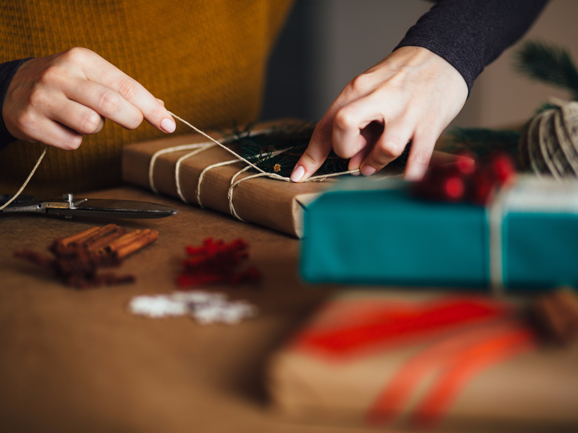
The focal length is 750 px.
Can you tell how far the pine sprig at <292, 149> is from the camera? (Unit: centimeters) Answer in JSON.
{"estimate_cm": 78.0}
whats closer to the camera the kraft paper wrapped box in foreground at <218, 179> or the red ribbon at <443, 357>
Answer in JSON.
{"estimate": "red ribbon"}
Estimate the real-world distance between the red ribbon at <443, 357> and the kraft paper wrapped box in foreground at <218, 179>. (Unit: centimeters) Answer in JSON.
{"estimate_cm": 34.7}
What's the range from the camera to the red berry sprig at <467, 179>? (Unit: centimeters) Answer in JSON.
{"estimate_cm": 49.2}
